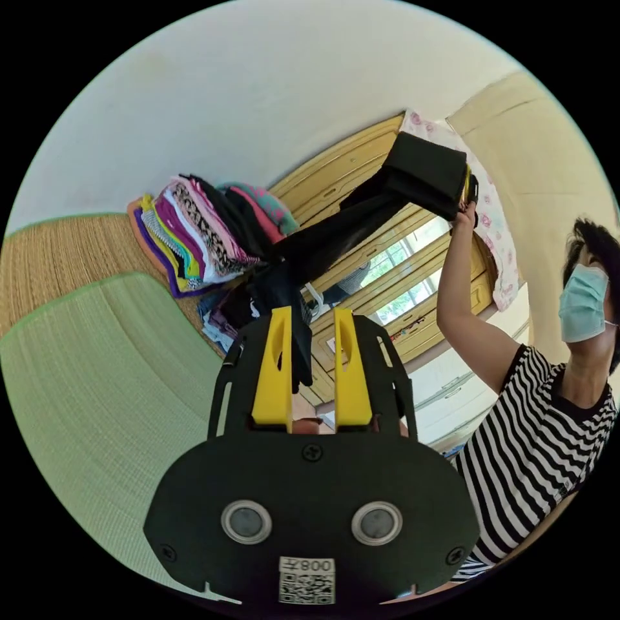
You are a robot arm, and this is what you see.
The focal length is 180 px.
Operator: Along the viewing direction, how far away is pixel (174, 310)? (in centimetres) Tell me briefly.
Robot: Around 58 cm.
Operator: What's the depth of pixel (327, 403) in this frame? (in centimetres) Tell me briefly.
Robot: That's 211 cm.
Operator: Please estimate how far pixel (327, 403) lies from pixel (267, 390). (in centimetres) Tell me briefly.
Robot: The distance is about 230 cm.
